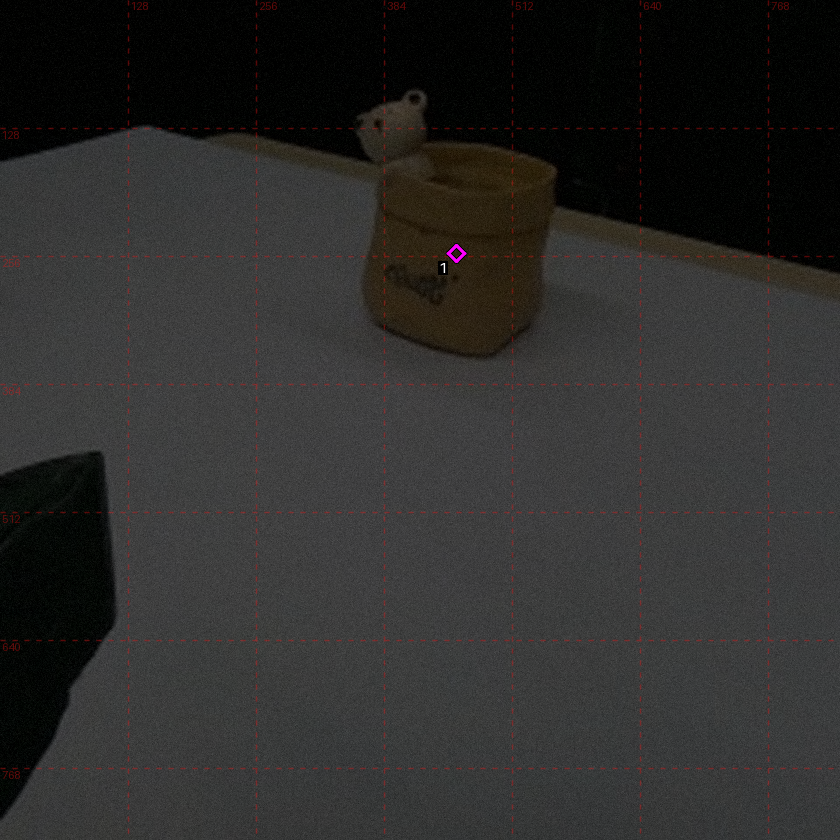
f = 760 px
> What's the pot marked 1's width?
I'd estimate 75 millimeters.
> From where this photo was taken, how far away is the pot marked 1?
Its depth is about 320 millimeters.
